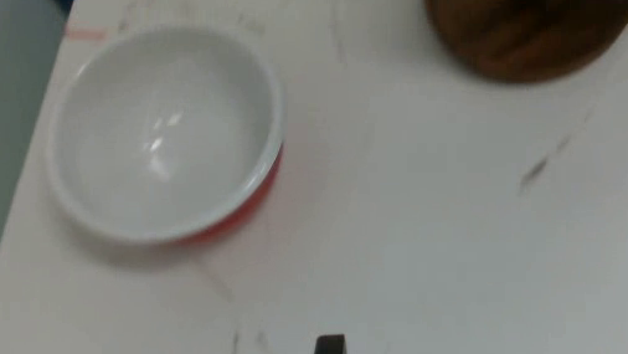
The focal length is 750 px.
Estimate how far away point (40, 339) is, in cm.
47.0
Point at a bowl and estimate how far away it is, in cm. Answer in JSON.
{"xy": [165, 131], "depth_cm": 49.8}
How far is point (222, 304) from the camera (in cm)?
46.5
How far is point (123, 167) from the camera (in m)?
0.487
